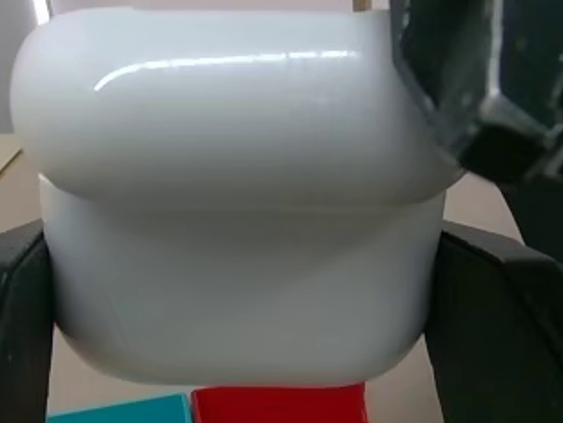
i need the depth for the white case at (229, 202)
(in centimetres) The white case at (229, 202) sits about 7.5 centimetres away.
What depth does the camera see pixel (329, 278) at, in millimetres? 86 millimetres or so.
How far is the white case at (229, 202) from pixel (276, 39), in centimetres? They're about 1.7 centimetres apart.
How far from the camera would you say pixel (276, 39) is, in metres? Maybe 0.071 metres.
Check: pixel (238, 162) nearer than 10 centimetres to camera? Yes
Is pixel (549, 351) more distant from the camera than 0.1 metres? No
